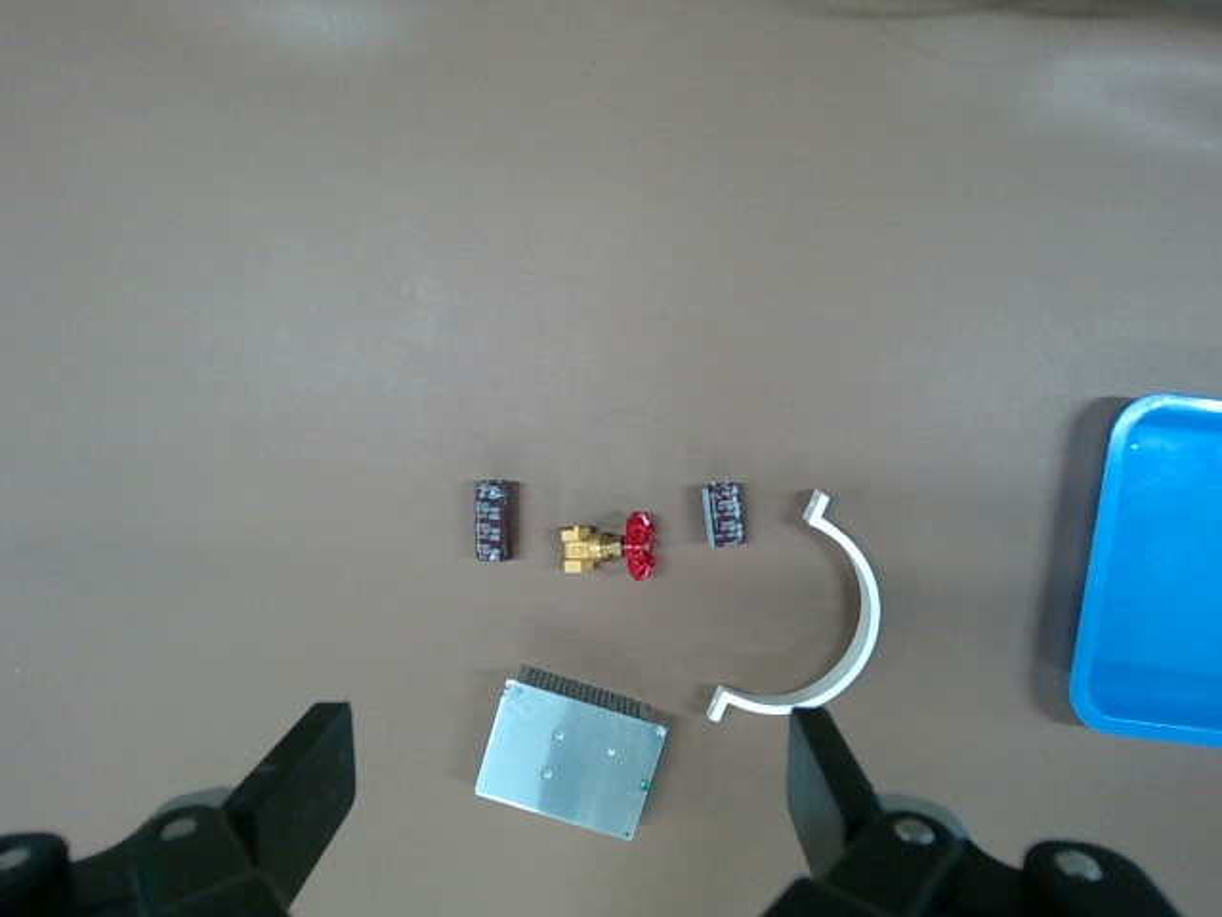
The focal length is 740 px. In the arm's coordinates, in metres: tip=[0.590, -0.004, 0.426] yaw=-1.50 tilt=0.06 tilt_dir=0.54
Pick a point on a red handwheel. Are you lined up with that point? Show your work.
Red handwheel: at (638, 535)
Spot straight below the gripper: (619, 523)
Error right in the picture: about 0.015 m
Error up in the picture: about -0.005 m
Picture right, in the arm's axes = (cos(yaw), sin(yaw)) = (cos(-1.50), sin(-1.50)) = (0.071, -0.997)
Picture up, in the arm's axes = (-sin(yaw), cos(yaw)) = (0.997, 0.071)
Move = error right * picture right + error up * picture up = 0.015 * (0.071, -0.997) + (-0.005) * (0.997, 0.071) = (-0.004, -0.015) m
Goal = tip + move = (0.590, -0.004) + (-0.004, -0.015) = (0.586, -0.019) m
Distance to move = sqrt((-0.004)^2 + (-0.015)^2) = 0.016 m
Lined up (within 0.02 m)? 0.016 < 0.02, so yes
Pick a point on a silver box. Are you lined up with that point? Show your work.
Silver box: at (575, 749)
Spot straight below the gripper: (619, 523)
Error right in the picture: about -0.037 m
Error up in the picture: about -0.172 m
Picture right, in the arm's axes = (cos(yaw), sin(yaw)) = (cos(-1.50), sin(-1.50)) = (0.071, -0.997)
Picture up, in the arm's axes = (-sin(yaw), cos(yaw)) = (0.997, 0.071)
Move = error right * picture right + error up * picture up = -0.037 * (0.071, -0.997) + (-0.172) * (0.997, 0.071) = (-0.174, 0.025) m
Goal = tip + move = (0.590, -0.004) + (-0.174, 0.025) = (0.416, 0.021) m
Distance to move = sqrt((-0.174)^2 + 0.025^2) = 0.176 m
Lined up (within 0.02 m)? 0.176 >= 0.02, so no
